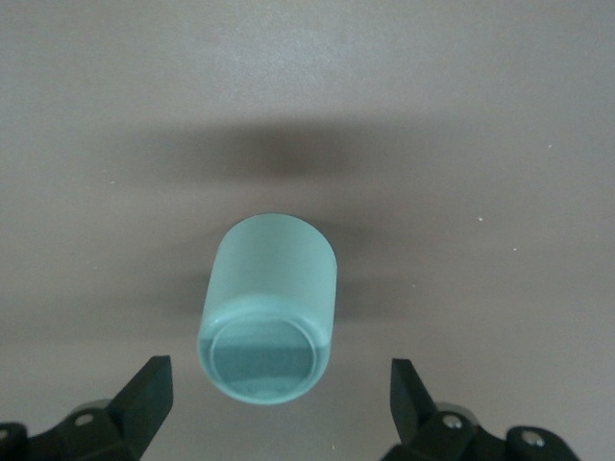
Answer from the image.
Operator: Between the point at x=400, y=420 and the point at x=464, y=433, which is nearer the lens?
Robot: When the point at x=464, y=433 and the point at x=400, y=420 are compared by distance to the camera, the closer is the point at x=464, y=433.
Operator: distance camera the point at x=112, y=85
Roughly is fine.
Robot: In this image, the depth of the point at x=112, y=85 is roughly 192 millimeters.
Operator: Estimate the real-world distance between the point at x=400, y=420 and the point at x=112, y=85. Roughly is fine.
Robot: distance from the point at x=400, y=420 to the point at x=112, y=85 is roughly 206 millimeters
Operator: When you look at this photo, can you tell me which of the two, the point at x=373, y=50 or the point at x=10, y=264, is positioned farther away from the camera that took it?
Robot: Between the point at x=373, y=50 and the point at x=10, y=264, the one lying at greater depth is the point at x=10, y=264.
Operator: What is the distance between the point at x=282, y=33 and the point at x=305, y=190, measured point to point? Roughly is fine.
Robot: Measured in 3D, the distance from the point at x=282, y=33 to the point at x=305, y=190 is 82 millimeters.
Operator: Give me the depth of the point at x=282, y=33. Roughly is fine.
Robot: The camera's distance to the point at x=282, y=33 comes out to 186 millimeters.
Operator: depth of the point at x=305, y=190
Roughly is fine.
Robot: The range from the camera to the point at x=305, y=190 is 214 millimeters.
